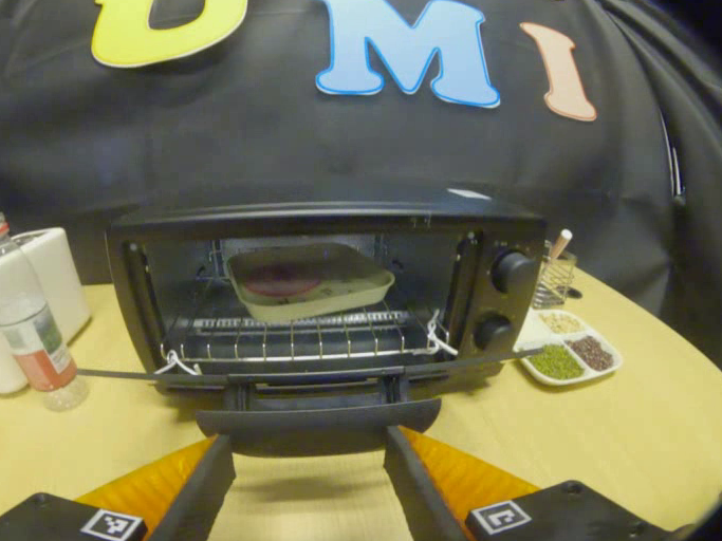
What depth would a depth sensor at the camera report for the surface at <117, 516> in inches?
=> 1.9 inches
Could you figure out which of the small holder located at <556, 274> and the surface at <184, 406> is farther away?
=> the small holder located at <556, 274>
Depth order question: does the surface at <71, 308> come after the surface at <547, 112> going away from the camera?
=> no
what depth is the surface at <477, 453> at
(in inches)
=> 9.8 inches
Is the surface at <253, 465> nearer to the camera than the surface at <242, 493>, or the other way round?
=> the surface at <242, 493>
Taking depth into account, what's the distance between the small holder located at <556, 274> and the surface at <547, 112> in inches?
=> 16.4 inches
